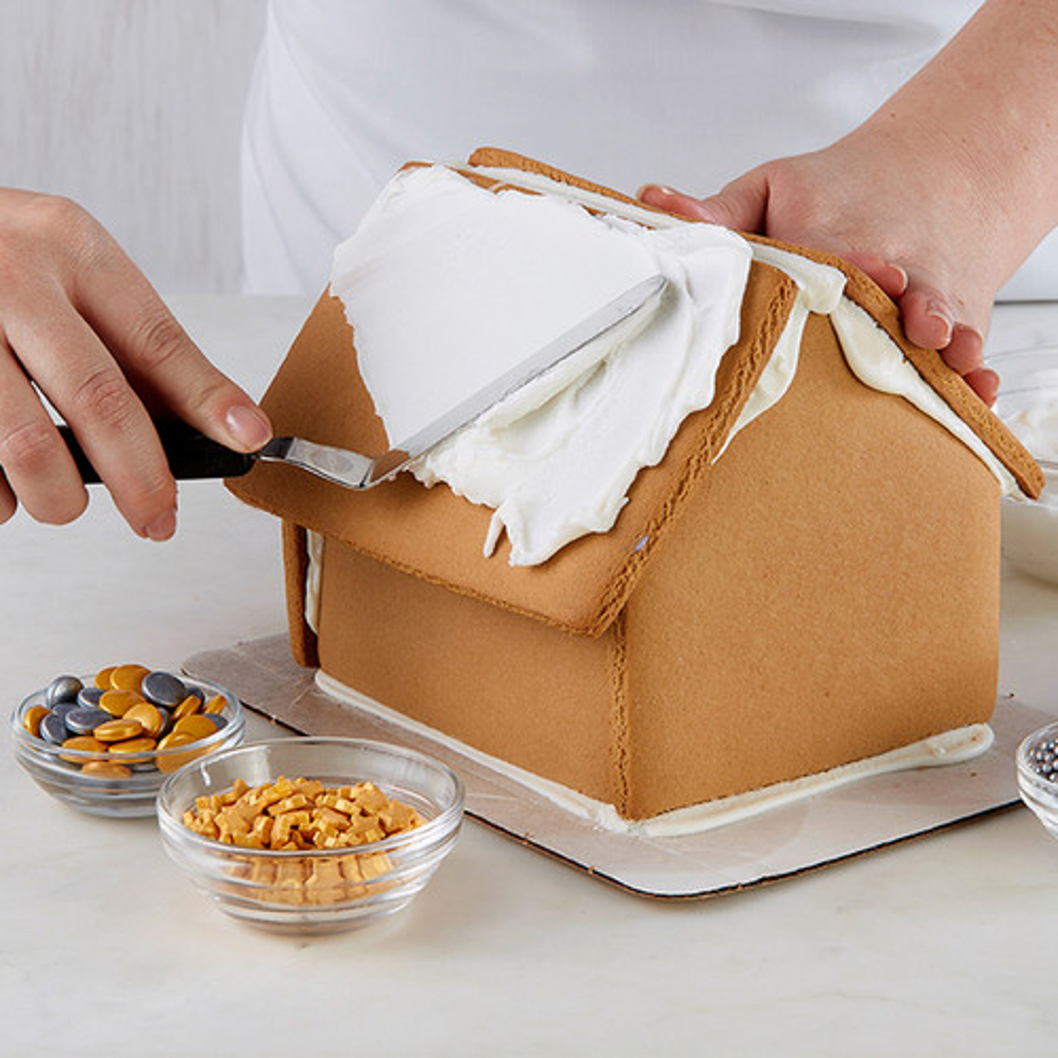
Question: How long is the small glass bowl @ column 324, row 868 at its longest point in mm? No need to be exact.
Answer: Approx. 78 millimetres

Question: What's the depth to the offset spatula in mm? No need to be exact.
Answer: Approx. 806 millimetres

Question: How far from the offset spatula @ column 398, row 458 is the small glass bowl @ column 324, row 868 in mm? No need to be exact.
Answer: Approx. 145 millimetres

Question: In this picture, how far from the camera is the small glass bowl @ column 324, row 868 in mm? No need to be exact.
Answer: Approx. 714 millimetres

